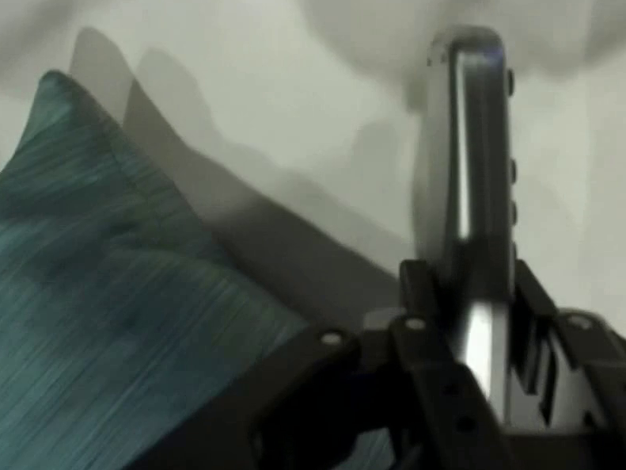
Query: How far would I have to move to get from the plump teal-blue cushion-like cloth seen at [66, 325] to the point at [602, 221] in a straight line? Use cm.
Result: 23.4 cm
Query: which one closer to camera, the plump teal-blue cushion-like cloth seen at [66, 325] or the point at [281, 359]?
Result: the point at [281, 359]
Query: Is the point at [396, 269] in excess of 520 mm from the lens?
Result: nope
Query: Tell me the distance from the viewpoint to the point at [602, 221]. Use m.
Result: 0.268 m
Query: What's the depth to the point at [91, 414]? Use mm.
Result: 207 mm
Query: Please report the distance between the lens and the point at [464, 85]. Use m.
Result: 0.145 m
